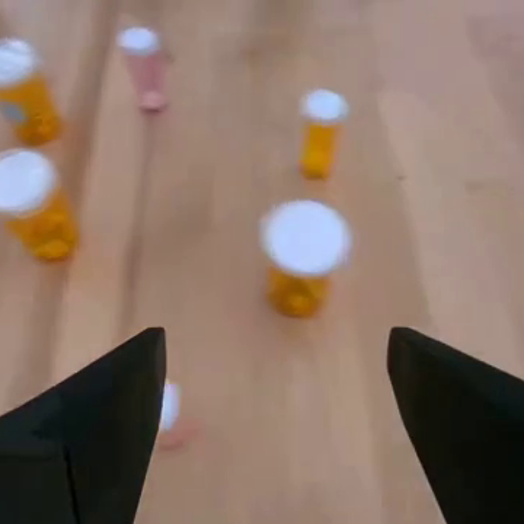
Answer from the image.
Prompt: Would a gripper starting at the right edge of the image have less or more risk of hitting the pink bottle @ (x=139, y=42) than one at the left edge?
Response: Less

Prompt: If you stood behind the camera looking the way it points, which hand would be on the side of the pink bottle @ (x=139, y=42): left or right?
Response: Left

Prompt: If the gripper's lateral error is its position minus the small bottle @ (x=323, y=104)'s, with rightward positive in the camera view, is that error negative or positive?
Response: Negative

